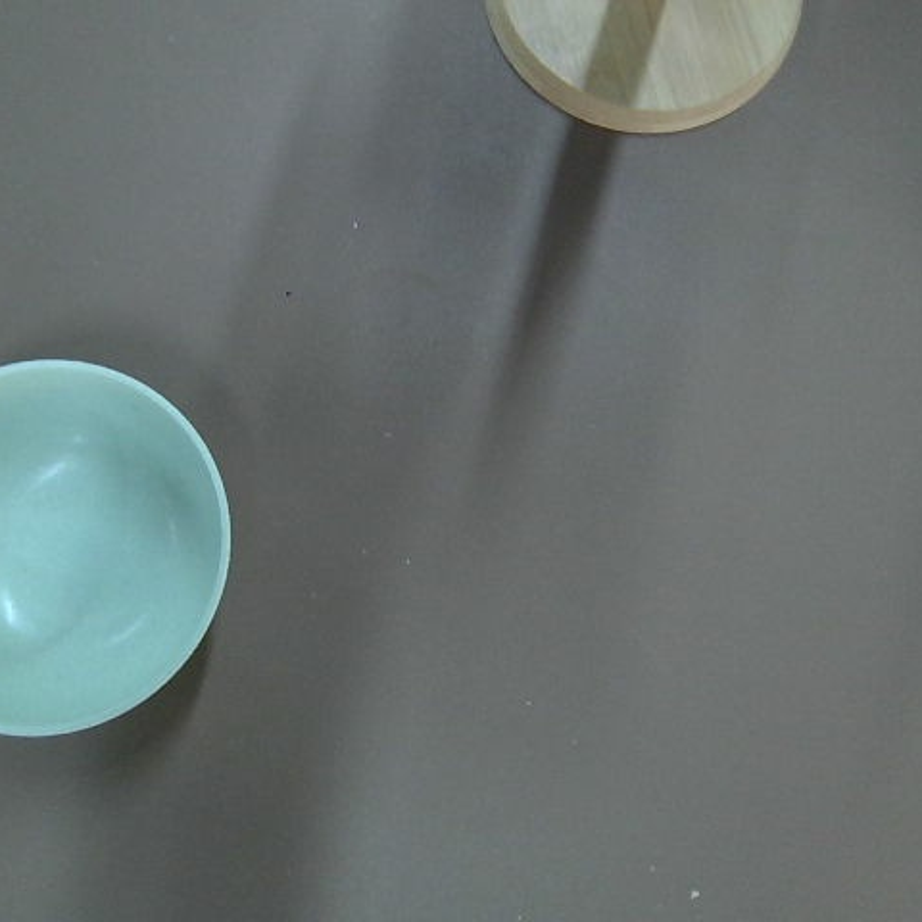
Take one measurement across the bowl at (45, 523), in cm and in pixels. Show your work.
Physical size ≈ 13.7 cm
Edge pixels: (42, 362), (42, 734)
Size in pixels = 734 - 362 = 372 px
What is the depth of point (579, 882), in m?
0.36
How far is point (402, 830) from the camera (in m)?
0.36
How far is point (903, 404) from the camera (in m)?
0.40
